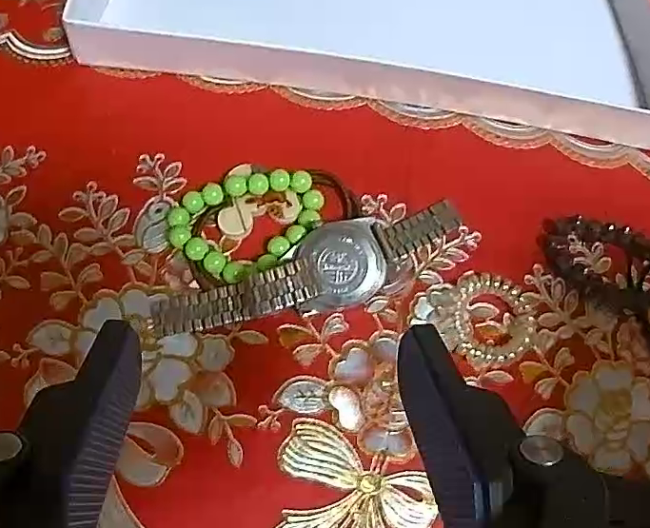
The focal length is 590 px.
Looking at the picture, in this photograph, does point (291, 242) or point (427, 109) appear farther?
point (427, 109)

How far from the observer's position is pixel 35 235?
23.7 centimetres

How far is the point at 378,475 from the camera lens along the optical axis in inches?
8.54

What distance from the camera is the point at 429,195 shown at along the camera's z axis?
0.885 ft

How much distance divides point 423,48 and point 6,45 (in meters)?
0.236

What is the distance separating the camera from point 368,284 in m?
0.235

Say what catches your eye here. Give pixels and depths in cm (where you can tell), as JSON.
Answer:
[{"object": "white tray", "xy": [370, 77], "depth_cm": 26.9}, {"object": "wristwatch", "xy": [332, 267], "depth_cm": 23.3}, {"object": "pale coiled hair tie", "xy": [484, 320]}, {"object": "green bead bracelet", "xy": [246, 220]}, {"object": "desk", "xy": [608, 167], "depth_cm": 29.2}]

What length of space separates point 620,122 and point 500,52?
8.1cm

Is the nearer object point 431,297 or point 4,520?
point 4,520

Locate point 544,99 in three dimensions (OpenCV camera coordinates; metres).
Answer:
(0.110, -0.078, 0.268)

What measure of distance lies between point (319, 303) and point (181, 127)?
110 mm

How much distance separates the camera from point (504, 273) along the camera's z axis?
0.258 meters

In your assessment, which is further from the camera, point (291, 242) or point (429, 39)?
point (429, 39)

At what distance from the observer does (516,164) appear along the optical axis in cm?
28.4

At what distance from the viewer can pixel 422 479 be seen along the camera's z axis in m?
0.218

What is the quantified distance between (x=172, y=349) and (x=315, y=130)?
124mm

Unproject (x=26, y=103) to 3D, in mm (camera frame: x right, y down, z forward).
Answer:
(-152, -80, 264)

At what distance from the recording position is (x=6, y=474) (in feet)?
0.232
